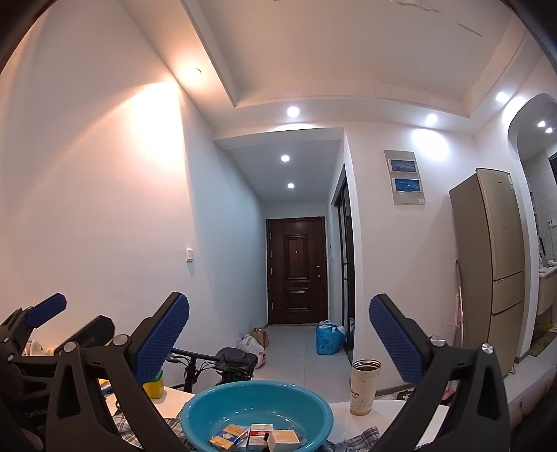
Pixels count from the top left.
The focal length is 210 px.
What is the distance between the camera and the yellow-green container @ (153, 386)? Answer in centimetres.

45.2 cm

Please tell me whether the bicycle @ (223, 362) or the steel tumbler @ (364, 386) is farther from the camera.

the bicycle

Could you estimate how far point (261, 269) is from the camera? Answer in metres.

3.843 m

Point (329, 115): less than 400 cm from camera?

yes

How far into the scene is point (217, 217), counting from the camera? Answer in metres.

2.016 m

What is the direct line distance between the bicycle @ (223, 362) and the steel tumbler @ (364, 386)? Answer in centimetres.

57.6 cm

